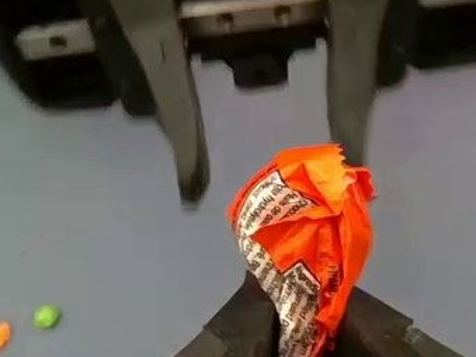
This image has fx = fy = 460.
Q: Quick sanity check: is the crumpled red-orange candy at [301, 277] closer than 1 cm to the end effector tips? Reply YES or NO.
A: NO
